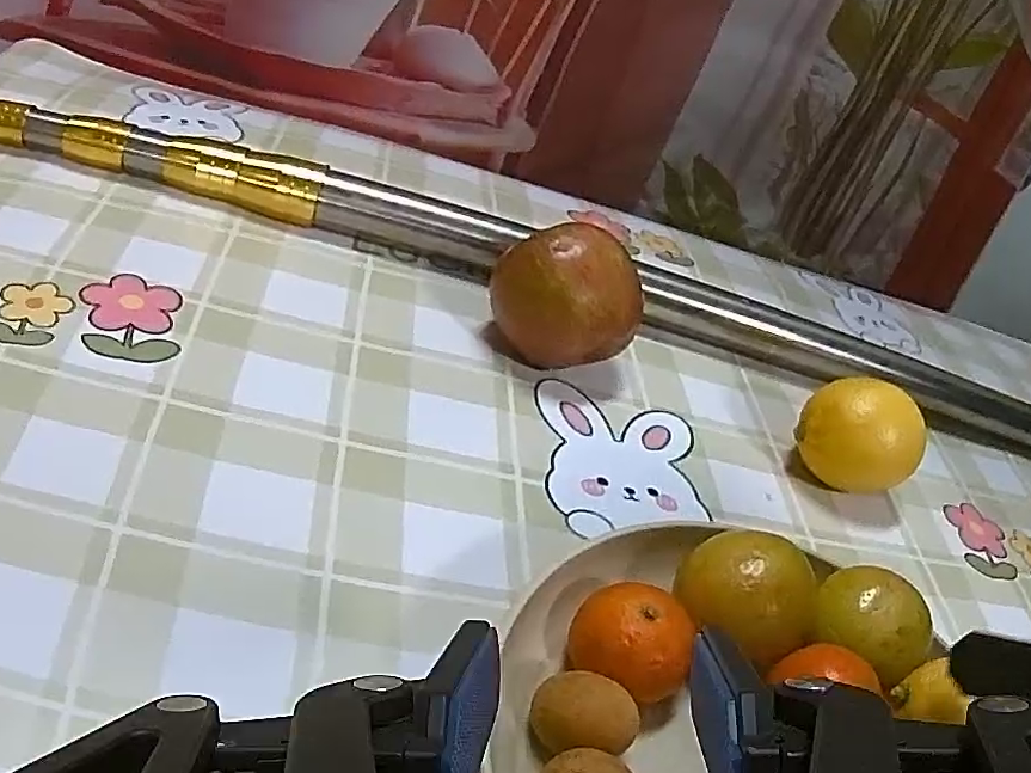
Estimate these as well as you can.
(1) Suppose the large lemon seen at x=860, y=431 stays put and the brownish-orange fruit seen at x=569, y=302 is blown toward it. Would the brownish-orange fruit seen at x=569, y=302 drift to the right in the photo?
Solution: yes
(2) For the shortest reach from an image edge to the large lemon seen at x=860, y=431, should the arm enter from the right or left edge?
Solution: right
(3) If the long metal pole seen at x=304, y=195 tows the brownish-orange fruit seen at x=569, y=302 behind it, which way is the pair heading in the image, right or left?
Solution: left
